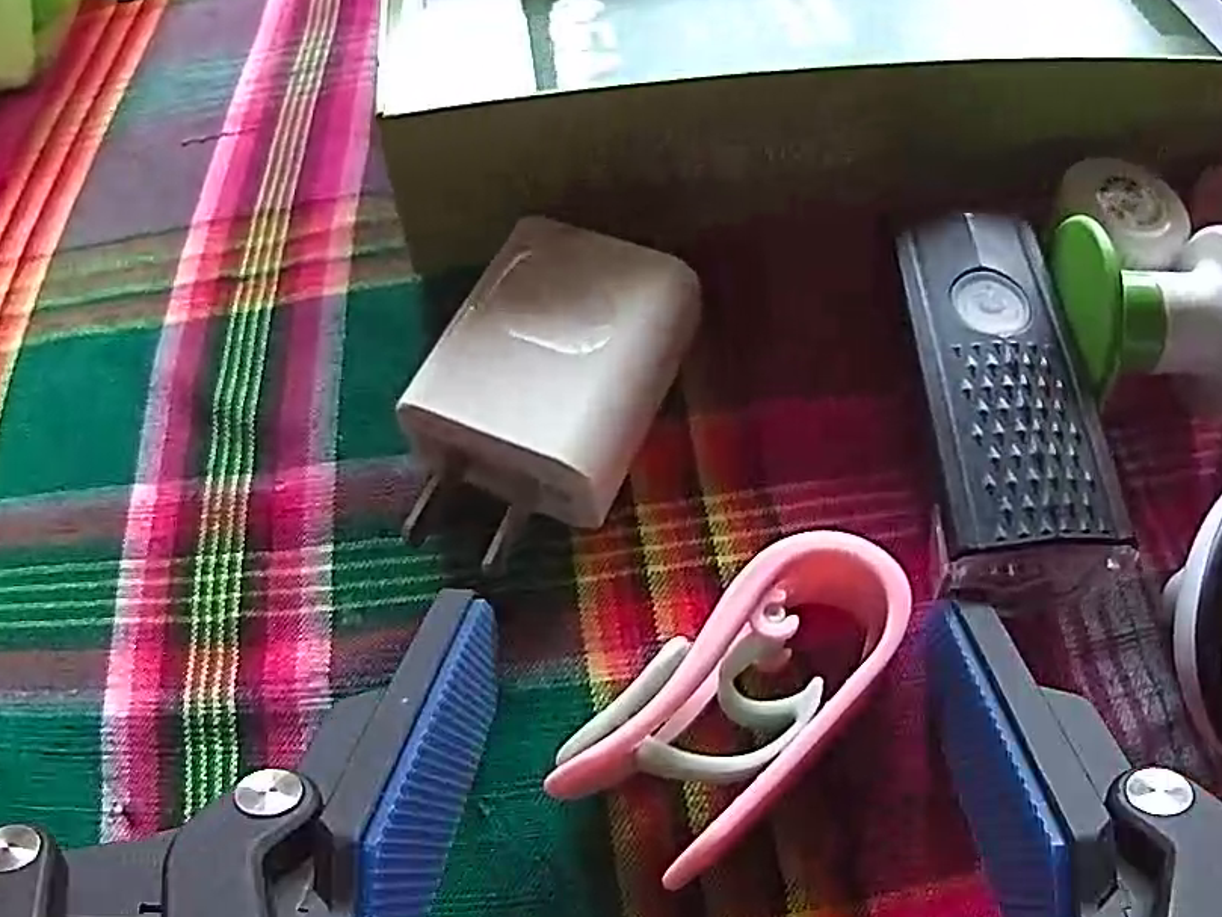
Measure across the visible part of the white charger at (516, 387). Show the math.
Physical span ≈ 3.3 cm
Edges: (434, 348), (637, 445)
Span in pixels = √((637 - 434)² + (445 - 348)²) = 225 px
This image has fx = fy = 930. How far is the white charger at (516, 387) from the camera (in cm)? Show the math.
Depth = focal length · physical span / span in pixels = 930 · 3.3 / 225 = 13.6 cm
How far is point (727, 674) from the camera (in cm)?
11.1
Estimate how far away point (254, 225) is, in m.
0.174
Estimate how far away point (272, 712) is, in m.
0.116
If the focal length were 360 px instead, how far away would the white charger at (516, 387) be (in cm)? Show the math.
Depth = focal length · physical span / span in pixels = 360 · 3.3 / 225 = 5.3 cm
